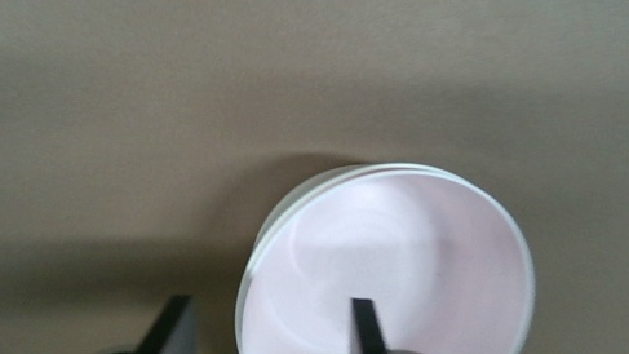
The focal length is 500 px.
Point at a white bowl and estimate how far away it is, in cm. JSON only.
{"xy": [408, 238], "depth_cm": 21.7}
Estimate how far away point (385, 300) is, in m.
0.222
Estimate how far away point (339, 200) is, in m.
0.209
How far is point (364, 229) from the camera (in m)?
0.213
